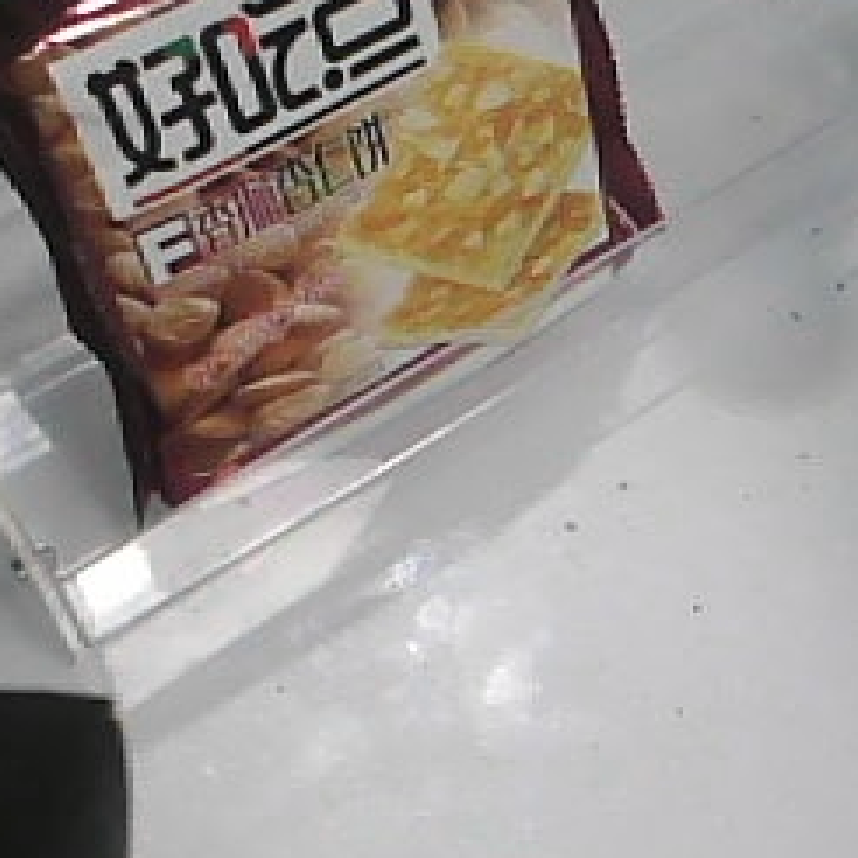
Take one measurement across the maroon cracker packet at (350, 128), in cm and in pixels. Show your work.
Physical size: about 13.4 cm
Edges: (54, 268), (596, 14)
Apparent size = sqrt((596 - 54)^2 + (268 - 14)^2) = 599 px
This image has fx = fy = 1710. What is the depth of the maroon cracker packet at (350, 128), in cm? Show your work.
Depth = focal length * physical size / apparent size = 1710 * 13.4 / 599 = 38.3 cm
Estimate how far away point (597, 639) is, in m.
0.387
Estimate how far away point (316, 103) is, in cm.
35.0
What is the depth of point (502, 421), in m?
0.420
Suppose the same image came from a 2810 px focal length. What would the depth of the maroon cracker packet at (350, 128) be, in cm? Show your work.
Depth = focal length * physical size / apparent size = 2810 * 13.4 / 599 = 62.9 cm
